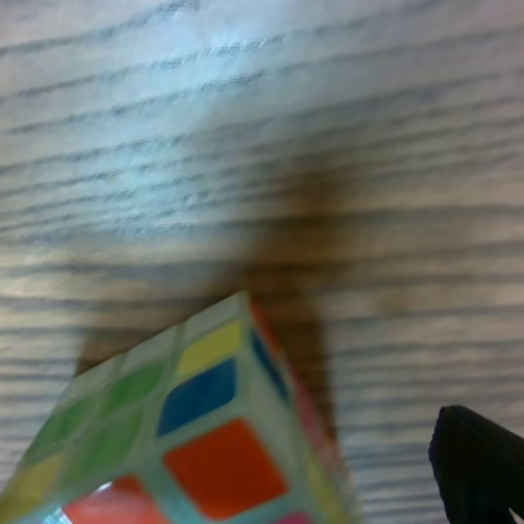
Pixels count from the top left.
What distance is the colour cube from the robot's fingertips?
Around 2.4 centimetres
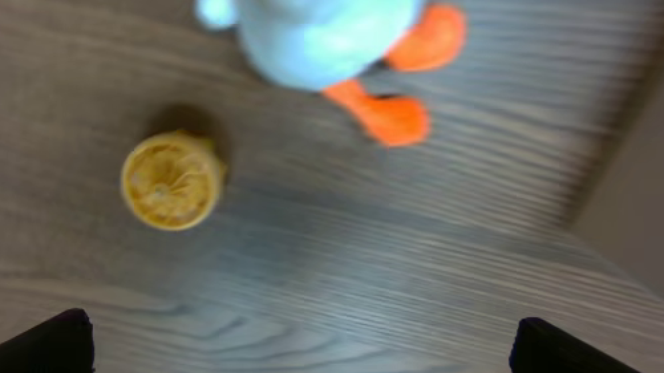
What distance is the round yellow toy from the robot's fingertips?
Around 15.0 centimetres
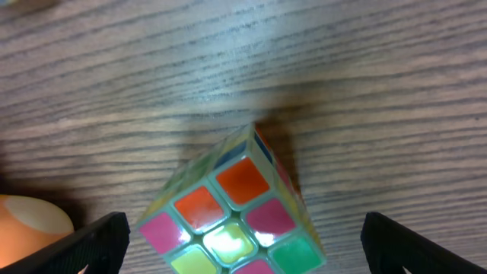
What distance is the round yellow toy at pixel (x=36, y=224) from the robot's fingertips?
Around 11.4 centimetres
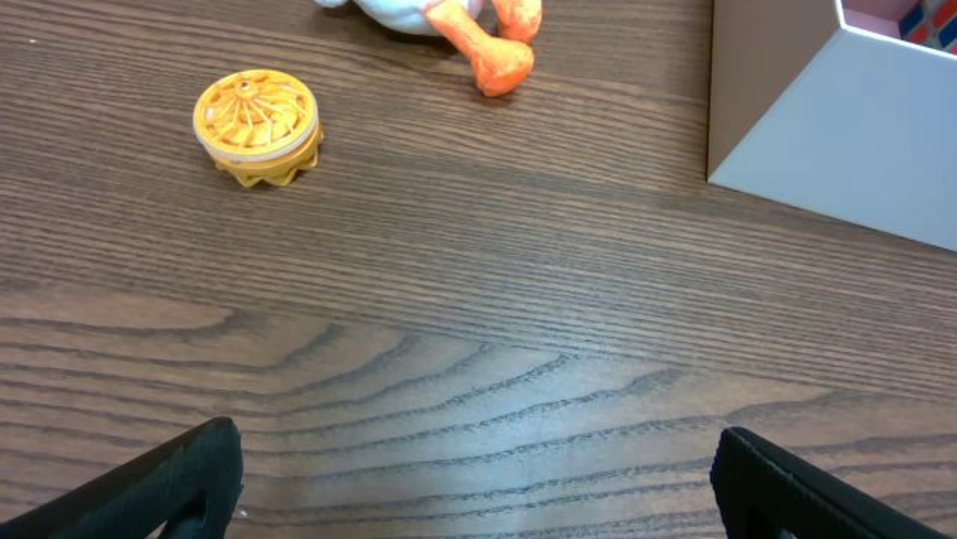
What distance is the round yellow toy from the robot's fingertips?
Around 16.9 centimetres
